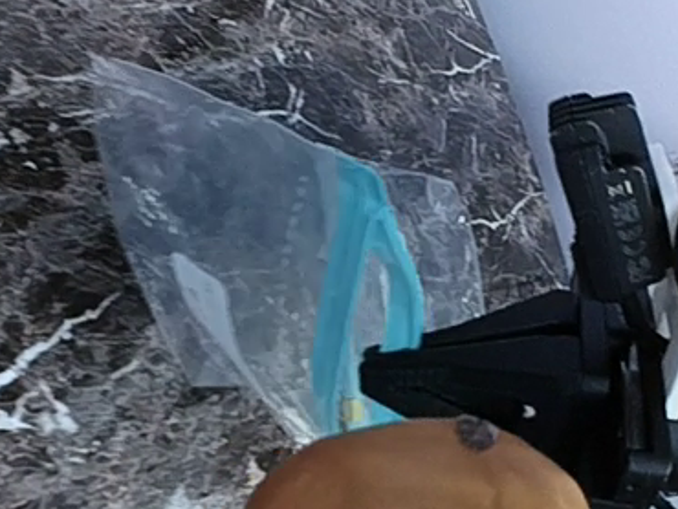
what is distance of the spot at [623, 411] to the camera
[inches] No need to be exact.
7 inches

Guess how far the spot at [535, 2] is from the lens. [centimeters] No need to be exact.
76 centimeters

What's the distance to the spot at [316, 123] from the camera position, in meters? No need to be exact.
0.45 meters

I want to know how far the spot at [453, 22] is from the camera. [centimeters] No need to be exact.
66 centimeters

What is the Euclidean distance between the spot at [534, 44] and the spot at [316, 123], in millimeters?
463 millimeters

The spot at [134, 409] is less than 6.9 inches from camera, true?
no

